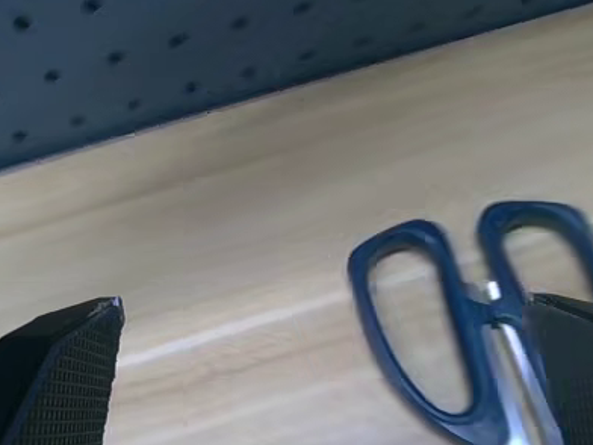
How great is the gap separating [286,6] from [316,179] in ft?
0.213

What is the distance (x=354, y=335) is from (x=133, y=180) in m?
0.111

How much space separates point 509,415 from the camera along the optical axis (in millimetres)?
176

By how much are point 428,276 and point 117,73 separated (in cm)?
13.9

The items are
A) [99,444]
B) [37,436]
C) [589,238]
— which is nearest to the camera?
[37,436]

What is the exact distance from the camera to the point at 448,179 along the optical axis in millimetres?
228

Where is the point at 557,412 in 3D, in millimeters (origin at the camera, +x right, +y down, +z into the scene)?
(41, 30, 94)

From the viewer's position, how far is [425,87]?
252 mm

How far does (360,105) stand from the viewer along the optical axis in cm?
25.1

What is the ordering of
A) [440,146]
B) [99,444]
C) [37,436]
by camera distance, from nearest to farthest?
[37,436] → [99,444] → [440,146]

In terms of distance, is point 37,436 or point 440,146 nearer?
point 37,436

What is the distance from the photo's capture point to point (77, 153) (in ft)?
0.832

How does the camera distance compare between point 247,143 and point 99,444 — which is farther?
point 247,143

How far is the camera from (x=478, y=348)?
0.184m

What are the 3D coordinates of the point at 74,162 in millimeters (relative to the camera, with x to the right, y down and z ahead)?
(-94, -25, 252)

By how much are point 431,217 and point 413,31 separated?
0.083 meters

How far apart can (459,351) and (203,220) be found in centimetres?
10.5

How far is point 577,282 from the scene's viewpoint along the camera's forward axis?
20.2 centimetres

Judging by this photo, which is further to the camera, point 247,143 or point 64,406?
point 247,143

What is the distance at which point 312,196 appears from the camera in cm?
23.1

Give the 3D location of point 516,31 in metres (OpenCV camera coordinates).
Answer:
(0.094, -0.082, 0.263)

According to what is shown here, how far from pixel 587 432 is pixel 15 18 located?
20.4 cm

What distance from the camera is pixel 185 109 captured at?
25.4 centimetres
